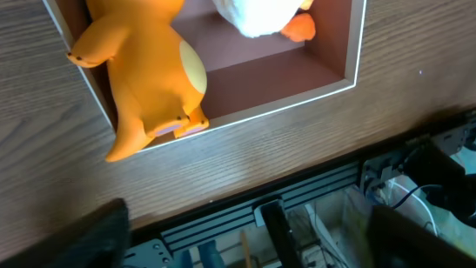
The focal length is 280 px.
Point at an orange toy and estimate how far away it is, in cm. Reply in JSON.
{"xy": [130, 40], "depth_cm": 16.5}
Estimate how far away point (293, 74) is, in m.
0.26
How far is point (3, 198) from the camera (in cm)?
29.6
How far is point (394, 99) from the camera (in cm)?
40.3
